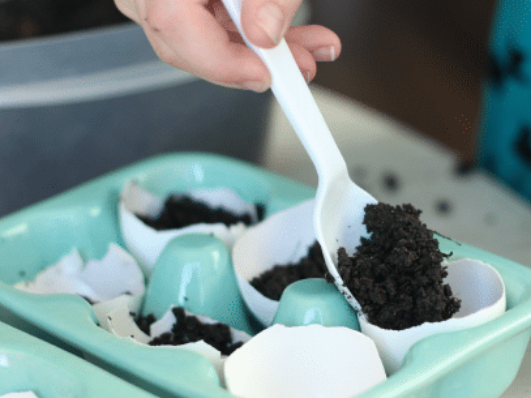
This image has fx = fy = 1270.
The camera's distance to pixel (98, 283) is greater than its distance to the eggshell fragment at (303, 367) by 0.057 m.
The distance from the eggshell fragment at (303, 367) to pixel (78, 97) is 0.165 m.
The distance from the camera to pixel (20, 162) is 0.465 m.
